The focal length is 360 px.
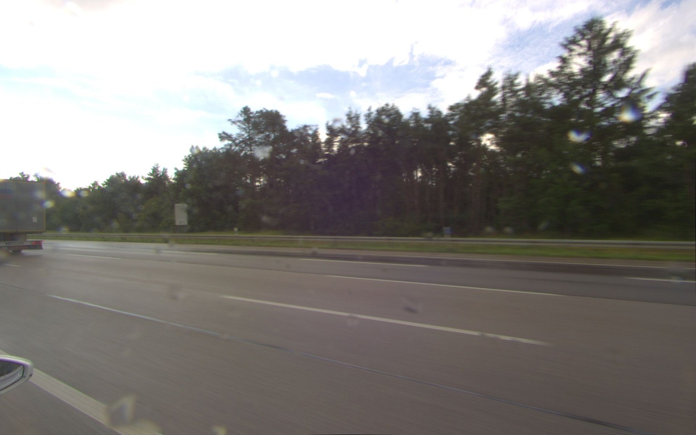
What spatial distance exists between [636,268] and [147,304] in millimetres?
15009

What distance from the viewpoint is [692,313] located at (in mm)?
6206

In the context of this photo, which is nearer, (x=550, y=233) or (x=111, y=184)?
(x=550, y=233)

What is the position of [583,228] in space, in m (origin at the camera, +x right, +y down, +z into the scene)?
(16.80, 0.27, 25.47)

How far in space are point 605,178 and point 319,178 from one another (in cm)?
2460

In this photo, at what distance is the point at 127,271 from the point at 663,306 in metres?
14.4

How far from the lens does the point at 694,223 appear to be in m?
21.4

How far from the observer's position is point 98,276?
11.3 meters

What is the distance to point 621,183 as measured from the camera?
86.8 ft

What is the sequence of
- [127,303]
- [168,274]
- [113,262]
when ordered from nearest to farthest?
[127,303]
[168,274]
[113,262]

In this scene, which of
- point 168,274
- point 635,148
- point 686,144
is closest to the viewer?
point 168,274

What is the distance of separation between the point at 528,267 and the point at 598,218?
17.1 metres

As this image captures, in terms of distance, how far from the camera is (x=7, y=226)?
18.6 metres

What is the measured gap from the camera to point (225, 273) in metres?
11.7

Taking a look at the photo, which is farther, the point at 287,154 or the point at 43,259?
the point at 287,154

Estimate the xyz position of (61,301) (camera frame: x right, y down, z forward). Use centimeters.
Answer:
(-583, 151, 723)

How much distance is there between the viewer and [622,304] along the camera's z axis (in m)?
6.84

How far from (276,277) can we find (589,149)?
85.5 feet

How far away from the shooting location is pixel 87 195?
69.8 ft

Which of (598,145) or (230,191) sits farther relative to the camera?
(230,191)

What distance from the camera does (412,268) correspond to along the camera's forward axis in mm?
12773

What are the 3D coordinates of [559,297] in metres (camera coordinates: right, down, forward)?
(4.47, 1.49, 7.52)

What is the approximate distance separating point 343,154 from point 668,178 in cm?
2755
